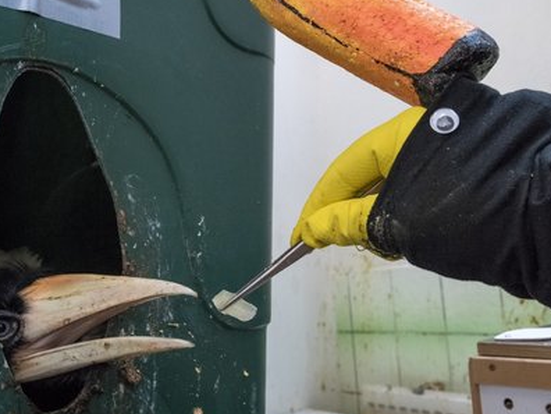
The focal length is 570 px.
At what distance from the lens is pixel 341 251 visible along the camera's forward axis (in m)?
1.90

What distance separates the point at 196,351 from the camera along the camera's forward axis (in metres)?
0.61

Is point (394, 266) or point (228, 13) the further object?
point (394, 266)

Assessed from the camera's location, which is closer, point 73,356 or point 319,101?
point 73,356

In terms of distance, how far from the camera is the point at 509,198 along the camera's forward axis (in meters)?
0.38

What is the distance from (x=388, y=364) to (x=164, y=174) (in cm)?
131

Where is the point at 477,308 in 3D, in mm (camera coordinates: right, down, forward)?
(542, 272, 1523)

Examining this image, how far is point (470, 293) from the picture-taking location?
154cm

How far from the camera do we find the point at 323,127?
1.96 m

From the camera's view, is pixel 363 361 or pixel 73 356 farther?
pixel 363 361

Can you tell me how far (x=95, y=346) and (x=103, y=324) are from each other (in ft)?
0.24

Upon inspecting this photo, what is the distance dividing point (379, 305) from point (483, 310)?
34cm

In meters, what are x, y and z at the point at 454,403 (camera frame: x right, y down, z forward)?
(0.48, 0.52, 1.52)

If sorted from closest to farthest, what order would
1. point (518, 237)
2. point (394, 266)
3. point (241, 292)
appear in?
point (518, 237)
point (241, 292)
point (394, 266)

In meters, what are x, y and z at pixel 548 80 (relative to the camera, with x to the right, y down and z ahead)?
(0.70, -0.33, 1.46)

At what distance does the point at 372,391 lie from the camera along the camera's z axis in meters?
1.74

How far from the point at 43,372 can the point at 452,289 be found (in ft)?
4.23

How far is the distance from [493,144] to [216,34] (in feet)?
1.24

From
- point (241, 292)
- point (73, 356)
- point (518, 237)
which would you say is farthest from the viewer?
point (241, 292)

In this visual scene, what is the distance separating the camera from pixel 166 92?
1.98 feet

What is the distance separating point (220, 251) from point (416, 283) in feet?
3.76

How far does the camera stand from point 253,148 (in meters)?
0.69

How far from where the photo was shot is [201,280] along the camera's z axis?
2.02 feet
